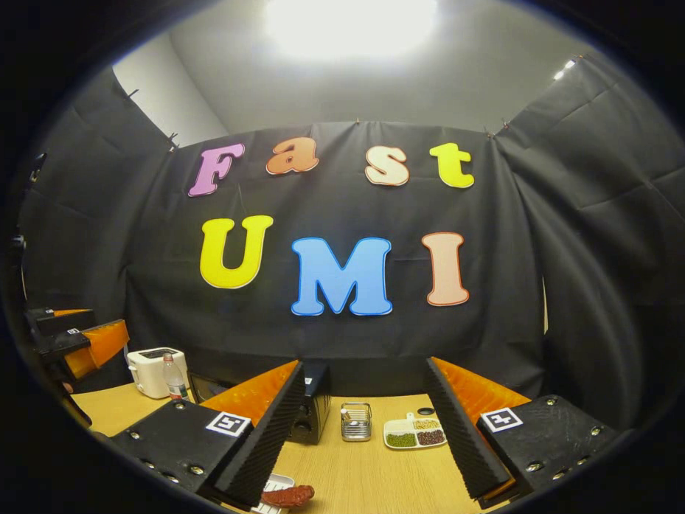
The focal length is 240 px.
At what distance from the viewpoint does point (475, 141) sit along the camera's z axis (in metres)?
0.940

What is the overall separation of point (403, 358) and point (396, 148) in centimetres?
96.6

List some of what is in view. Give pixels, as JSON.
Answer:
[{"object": "food", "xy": [287, 496]}, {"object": "table", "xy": [366, 473]}]

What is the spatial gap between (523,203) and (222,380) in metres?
1.213

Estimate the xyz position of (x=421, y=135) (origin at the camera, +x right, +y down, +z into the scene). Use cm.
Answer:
(37.1, -68.2, 97.0)

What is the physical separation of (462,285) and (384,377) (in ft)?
1.487

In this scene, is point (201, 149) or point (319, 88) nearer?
point (201, 149)

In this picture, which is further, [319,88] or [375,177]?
[319,88]

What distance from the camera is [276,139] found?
99.5 cm

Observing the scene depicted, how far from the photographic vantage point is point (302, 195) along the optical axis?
888 millimetres

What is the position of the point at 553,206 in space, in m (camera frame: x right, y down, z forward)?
(0.768, -0.222, 0.590)

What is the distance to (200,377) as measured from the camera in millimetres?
428

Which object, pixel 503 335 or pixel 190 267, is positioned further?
pixel 190 267

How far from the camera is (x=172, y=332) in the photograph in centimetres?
76.4

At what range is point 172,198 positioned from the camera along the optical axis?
0.920 m

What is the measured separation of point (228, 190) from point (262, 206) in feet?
0.688

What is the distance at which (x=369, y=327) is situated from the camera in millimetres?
744

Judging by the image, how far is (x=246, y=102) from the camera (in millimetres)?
1855
